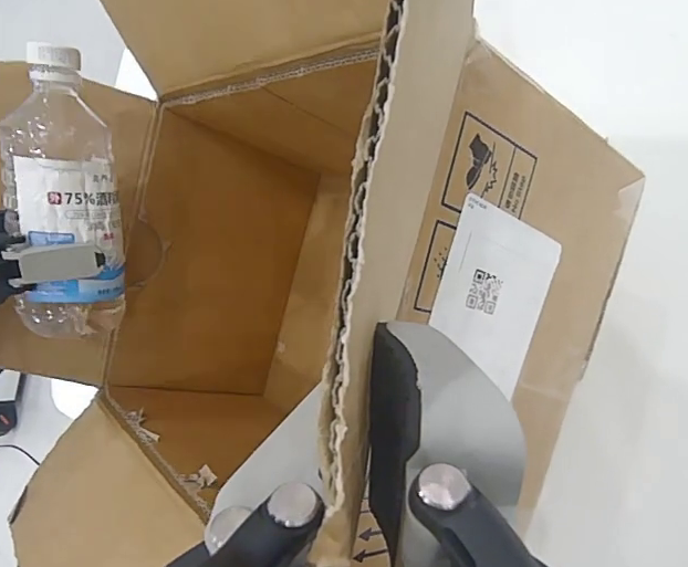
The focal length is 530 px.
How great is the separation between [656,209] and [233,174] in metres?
0.301

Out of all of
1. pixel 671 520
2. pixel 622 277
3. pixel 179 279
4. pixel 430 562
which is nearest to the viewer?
pixel 430 562

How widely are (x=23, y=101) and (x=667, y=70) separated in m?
0.412

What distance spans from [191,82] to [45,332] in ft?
0.624

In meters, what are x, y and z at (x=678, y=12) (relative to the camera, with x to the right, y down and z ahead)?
(0.221, -0.182, 0.356)

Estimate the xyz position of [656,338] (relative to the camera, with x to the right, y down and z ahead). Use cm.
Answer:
(19.4, 3.3, 31.8)

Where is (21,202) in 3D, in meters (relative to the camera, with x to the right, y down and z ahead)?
(-0.199, -0.049, 0.342)

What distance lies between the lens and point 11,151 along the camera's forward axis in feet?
1.122

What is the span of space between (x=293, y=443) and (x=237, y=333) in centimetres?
36.1

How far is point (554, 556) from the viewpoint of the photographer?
12.70 inches

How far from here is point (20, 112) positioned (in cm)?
34.2

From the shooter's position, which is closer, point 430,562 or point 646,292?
point 430,562

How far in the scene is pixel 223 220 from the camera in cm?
42.8

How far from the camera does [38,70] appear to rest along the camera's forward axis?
13.65 inches

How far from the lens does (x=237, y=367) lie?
45.8cm

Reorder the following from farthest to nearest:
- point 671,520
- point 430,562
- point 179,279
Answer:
point 179,279
point 671,520
point 430,562

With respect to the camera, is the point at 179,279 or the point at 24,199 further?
the point at 179,279

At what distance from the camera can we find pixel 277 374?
1.544 ft

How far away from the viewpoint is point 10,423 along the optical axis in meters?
2.205

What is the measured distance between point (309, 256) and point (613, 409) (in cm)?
26.8

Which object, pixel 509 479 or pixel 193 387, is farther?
pixel 193 387

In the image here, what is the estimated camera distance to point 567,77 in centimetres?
39.7

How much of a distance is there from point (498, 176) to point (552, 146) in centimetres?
3.0
